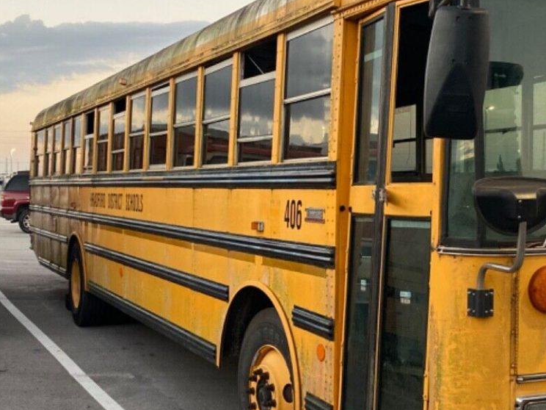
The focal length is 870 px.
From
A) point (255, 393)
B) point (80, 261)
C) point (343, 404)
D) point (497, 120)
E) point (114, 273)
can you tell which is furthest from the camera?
point (80, 261)

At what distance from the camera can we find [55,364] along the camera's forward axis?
7.59 meters

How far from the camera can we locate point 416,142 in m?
3.38

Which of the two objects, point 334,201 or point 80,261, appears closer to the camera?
point 334,201

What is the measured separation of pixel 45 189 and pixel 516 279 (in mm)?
9495

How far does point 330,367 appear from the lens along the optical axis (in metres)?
3.83

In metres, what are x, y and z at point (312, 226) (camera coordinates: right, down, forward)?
(0.19, 0.10, 4.09)

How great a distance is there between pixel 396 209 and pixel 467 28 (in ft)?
2.97

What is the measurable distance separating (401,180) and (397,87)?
0.37 metres

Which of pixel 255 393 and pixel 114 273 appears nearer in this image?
pixel 255 393

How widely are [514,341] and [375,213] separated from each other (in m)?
0.86

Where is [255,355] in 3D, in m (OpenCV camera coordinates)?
(-0.09, 0.83, 4.77)

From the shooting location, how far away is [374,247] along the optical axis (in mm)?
3545

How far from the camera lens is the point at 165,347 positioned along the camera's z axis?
27.4 ft

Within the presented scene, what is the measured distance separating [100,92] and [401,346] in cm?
597

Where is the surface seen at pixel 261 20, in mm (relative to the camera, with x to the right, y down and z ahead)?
(-60, -1023, 4908)

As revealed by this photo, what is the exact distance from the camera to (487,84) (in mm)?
3024

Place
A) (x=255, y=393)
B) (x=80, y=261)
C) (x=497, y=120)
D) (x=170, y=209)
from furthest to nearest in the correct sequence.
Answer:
(x=80, y=261) → (x=170, y=209) → (x=255, y=393) → (x=497, y=120)

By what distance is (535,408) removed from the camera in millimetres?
2987

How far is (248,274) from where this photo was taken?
4931mm

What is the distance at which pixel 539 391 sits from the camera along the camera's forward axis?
9.81ft

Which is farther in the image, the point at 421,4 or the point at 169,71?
the point at 169,71

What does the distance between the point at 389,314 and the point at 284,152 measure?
53.0 inches
